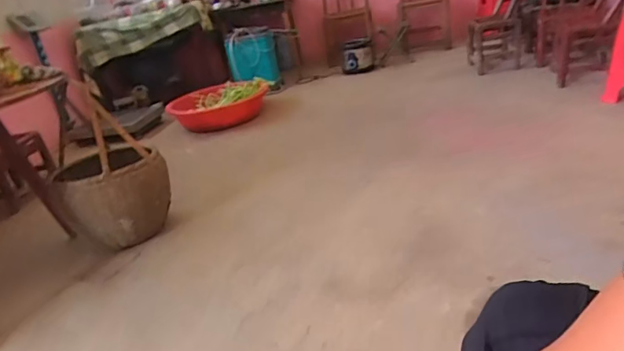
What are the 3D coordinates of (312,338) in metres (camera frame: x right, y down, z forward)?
(0.001, 0.384, 1.046)

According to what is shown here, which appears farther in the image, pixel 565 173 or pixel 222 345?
pixel 565 173

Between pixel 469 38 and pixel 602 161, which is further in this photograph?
pixel 469 38

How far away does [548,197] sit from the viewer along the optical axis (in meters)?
1.465

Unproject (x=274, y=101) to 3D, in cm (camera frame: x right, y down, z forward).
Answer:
(-24.7, -48.7, 292.8)

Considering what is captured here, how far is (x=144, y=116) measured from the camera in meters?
2.630

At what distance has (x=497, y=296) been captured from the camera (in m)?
0.478

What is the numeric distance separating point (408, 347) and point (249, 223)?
0.724m

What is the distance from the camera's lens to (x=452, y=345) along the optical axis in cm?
93.9

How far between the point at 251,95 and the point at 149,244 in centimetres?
128.6

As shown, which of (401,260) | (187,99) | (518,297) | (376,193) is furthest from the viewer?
(187,99)

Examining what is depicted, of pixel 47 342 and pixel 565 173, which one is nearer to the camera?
pixel 47 342

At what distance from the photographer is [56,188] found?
4.772ft

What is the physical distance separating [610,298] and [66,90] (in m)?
1.544

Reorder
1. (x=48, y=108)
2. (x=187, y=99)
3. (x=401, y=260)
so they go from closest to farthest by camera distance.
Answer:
(x=401, y=260)
(x=48, y=108)
(x=187, y=99)

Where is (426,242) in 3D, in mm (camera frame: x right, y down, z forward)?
(368, 214, 1422)

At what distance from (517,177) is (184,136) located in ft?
5.643

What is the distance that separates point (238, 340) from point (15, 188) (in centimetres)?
146.9

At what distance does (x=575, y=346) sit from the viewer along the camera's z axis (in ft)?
0.801

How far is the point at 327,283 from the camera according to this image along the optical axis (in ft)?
3.966

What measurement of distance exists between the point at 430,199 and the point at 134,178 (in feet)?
3.223

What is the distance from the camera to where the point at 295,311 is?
1.128 metres

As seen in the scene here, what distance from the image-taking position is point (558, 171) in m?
1.561
